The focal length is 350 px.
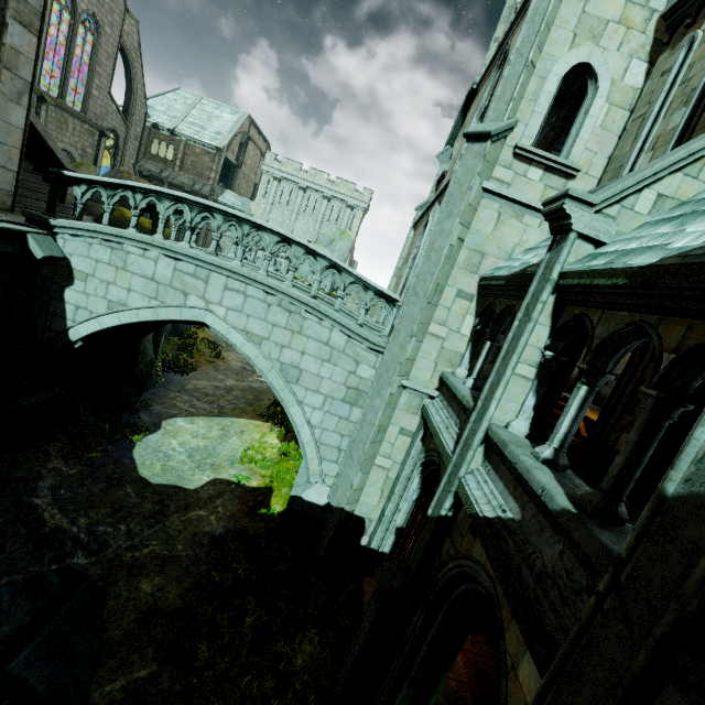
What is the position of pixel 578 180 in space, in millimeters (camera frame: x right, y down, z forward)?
(4932, -3756, 7680)

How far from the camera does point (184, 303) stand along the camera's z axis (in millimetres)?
8773

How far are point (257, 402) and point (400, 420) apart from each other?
10.4 m

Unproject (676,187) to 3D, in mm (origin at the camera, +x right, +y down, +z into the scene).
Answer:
(4177, -2121, 4539)

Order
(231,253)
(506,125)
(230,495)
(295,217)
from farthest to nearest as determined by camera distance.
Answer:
(295,217), (231,253), (230,495), (506,125)

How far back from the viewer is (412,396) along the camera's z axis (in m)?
8.73

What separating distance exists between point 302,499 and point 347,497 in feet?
3.96

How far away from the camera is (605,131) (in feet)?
24.6

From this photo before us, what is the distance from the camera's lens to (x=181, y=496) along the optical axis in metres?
10.5

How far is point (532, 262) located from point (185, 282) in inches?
303

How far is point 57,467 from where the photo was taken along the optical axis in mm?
9320

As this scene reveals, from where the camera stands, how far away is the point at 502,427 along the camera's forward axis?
5.17 meters

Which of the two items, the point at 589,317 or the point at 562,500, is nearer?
the point at 562,500

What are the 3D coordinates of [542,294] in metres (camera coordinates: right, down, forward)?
(2.59, -0.79, 4.81)

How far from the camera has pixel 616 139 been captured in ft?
24.6

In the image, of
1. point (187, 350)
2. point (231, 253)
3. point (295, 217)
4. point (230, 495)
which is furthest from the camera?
point (295, 217)

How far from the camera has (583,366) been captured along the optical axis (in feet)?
13.3

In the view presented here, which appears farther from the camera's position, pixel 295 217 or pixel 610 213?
pixel 295 217

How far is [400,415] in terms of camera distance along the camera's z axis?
8844 millimetres

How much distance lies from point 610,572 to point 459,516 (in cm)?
316

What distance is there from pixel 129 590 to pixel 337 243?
1612 inches

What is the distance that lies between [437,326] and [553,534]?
5.47 m

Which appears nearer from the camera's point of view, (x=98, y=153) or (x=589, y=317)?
(x=589, y=317)
